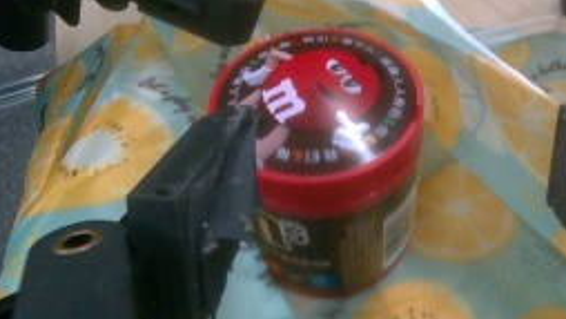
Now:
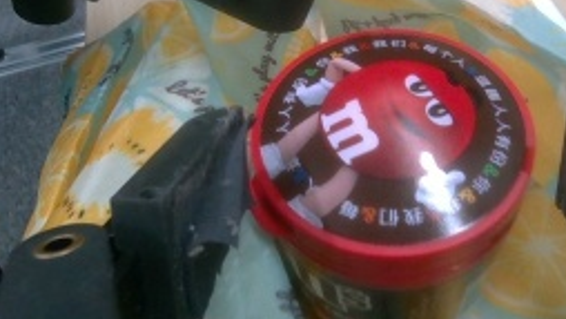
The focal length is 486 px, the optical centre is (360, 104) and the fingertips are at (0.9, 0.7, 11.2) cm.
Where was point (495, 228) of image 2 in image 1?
[393, 161]
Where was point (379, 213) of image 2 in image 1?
[305, 154]
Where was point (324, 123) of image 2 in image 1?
[264, 96]
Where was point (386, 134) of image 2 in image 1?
[311, 100]
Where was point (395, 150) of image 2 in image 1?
[318, 111]
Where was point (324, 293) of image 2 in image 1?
[271, 235]
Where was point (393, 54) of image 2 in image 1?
[318, 46]
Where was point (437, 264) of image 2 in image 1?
[352, 189]
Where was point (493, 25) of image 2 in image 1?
[397, 24]
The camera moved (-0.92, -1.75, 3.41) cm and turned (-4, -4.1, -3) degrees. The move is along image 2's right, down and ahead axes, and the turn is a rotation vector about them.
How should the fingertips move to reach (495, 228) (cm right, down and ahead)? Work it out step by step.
In image 1: (393, 161)
Lens distortion: small
Without the rotation = (393, 161) rotated by (4, 4.1, 3) degrees = (426, 130)
Disparity in y = 130 − 228 = -98 px
Pixels from centre = 130 − 104 = 26 px
Depth = (focal length × move down − pixels from centre × move ahead) / disparity = (486 × (-1.75) − 26 × 3.41) / (-98) = (-850.5 − 88.66) / (-98) = -939.16 / (-98) = 9.6 cm
Right of the camera = (x − centre x) × depth / focal length = (495 − 360) × 9.6 / 486 = 2.7 cm
Down from the camera = (y − centre y) × depth / focal length = (228 − 104) × 9.6 / 486 = 2.4 cm
Offset = (right, down, depth) − fingertips = (2.7, 2.4, 9.6) − (0.9, 0.7, 11.2) = (1.8, 1.7, -1.6) cm
Between the fingers? maybe
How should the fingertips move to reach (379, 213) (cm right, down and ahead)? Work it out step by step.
In image 1: (305, 154)
Lens distortion: small
Without the rotation = (305, 154) rotated by (4, 4.1, 3) degrees = (339, 118)
Disparity in y = 118 − 213 = -95 px
Pixels from centre = 118 − 104 = 14 px
Depth = (focal length × move down − pixels from centre × move ahead) / disparity = (486 × (-1.75) − 14 × 3.41) / (-95) = (-850.5 − 47.74) / (-95) = -898.24 / (-95) = 9.5 cm
Right of the camera = (x − centre x) × depth / focal length = (379 − 360) × 9.5 / 486 = 0.4 cm
Down from the camera = (y − centre y) × depth / focal length = (213 − 104) × 9.5 / 486 = 2.1 cm
Offset = (right, down, depth) − fingertips = (0.4, 2.1, 9.5) − (0.9, 0.7, 11.2) = (-0.5, 1.4, -1.7) cm
Between the fingers? yes
